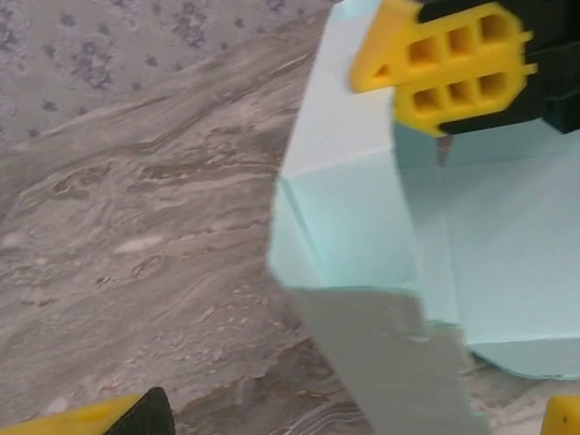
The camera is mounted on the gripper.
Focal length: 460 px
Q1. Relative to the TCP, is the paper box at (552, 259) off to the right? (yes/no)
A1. Yes.

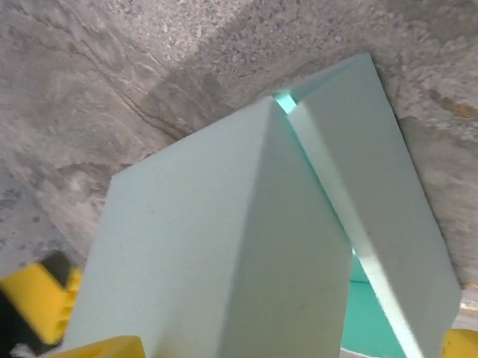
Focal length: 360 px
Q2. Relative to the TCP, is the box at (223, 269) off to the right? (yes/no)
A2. No.

